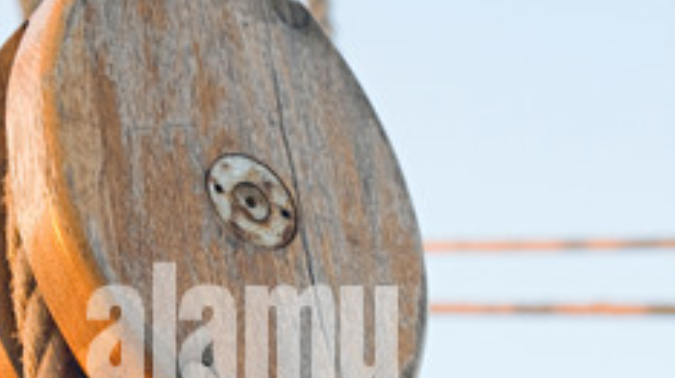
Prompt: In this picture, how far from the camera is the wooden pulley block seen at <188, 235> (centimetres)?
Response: 149.3 centimetres

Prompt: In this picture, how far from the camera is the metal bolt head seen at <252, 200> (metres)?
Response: 1.525 metres

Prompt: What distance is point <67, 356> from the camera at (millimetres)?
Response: 1510 millimetres

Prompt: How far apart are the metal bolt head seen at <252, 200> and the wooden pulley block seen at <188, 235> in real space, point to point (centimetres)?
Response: 4.6 centimetres

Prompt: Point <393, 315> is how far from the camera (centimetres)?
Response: 156.0 centimetres

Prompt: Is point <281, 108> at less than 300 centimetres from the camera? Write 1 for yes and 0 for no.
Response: 1

